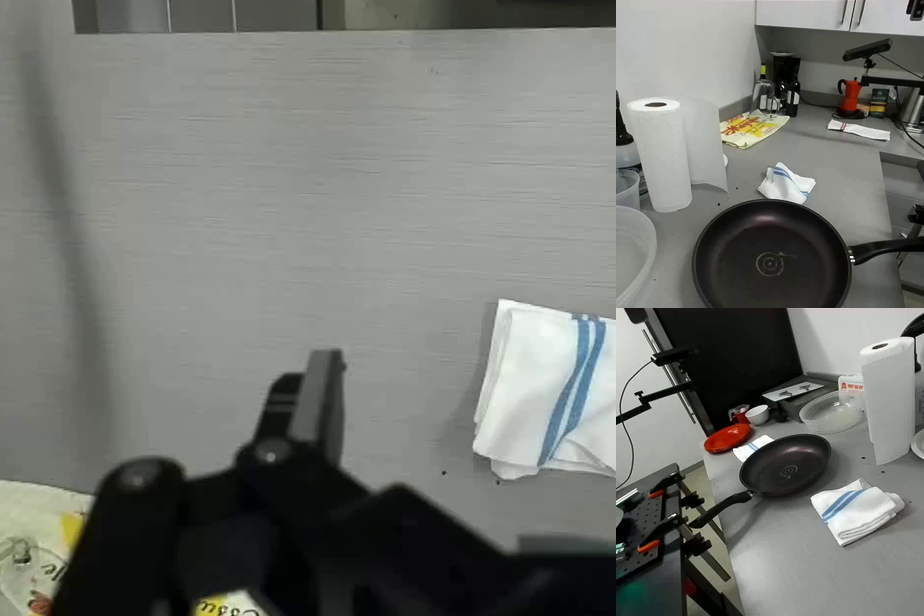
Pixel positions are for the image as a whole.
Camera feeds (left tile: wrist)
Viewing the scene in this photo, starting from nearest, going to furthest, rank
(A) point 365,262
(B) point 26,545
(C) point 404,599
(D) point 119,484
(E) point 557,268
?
(C) point 404,599, (D) point 119,484, (E) point 557,268, (A) point 365,262, (B) point 26,545

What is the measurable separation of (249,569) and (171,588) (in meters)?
0.023

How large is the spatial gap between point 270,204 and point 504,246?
231mm

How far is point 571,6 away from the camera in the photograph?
1.406 meters

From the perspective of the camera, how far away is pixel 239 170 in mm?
723

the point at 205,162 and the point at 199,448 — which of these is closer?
the point at 205,162

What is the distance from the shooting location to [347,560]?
93mm

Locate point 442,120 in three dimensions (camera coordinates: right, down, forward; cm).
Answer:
(11.9, -16.7, 63.4)

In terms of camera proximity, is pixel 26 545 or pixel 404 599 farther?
pixel 26 545

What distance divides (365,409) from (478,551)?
0.666 metres

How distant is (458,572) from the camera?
83 millimetres

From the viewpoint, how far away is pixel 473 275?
26.05 inches

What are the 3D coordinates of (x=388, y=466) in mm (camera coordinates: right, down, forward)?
(84, 166, 759)

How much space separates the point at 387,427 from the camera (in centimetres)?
74.5

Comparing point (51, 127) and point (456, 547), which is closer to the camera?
point (456, 547)

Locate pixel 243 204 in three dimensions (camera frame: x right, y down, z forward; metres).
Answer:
(-0.061, -0.102, 0.732)

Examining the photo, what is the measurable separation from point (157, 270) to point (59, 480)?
1.078ft

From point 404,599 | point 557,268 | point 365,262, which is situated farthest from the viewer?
point 365,262

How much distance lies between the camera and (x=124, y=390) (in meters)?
0.863

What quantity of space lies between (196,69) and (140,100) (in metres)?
0.069

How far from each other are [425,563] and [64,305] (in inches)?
32.36

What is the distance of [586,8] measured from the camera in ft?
4.557

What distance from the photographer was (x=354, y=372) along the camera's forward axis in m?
0.739
